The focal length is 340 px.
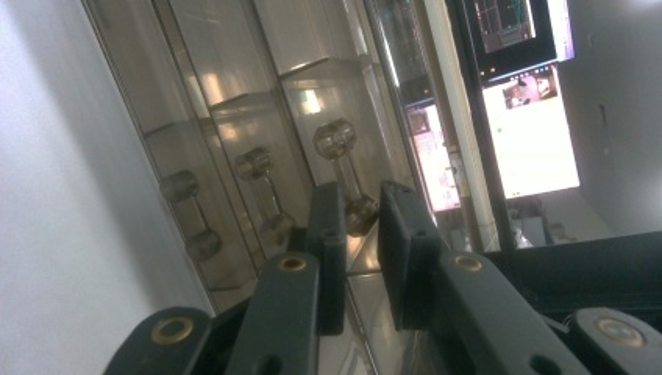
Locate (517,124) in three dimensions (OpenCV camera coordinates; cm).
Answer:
(75.7, -26.0, 136.0)

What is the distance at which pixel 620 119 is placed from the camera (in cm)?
231.0

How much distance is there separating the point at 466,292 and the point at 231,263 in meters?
0.090

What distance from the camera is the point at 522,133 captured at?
1.359 metres

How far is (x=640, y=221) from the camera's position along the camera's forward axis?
230.7 centimetres

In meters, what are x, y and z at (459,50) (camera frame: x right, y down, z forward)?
(0.312, -0.331, 0.808)

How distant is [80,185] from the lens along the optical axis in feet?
0.384

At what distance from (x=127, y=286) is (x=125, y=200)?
32 mm

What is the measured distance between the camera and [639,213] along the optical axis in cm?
232.3

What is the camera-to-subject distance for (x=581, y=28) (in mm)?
2262

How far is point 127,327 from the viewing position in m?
0.122

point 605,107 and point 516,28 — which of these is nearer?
point 516,28

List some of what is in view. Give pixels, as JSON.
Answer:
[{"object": "box", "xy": [234, 100]}]

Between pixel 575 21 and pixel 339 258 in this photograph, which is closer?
pixel 339 258

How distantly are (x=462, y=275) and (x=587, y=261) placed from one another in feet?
3.419

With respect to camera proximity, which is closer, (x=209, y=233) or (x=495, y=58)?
(x=209, y=233)

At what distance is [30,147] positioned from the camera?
0.349 feet

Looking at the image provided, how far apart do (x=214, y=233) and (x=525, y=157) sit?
1.509 meters
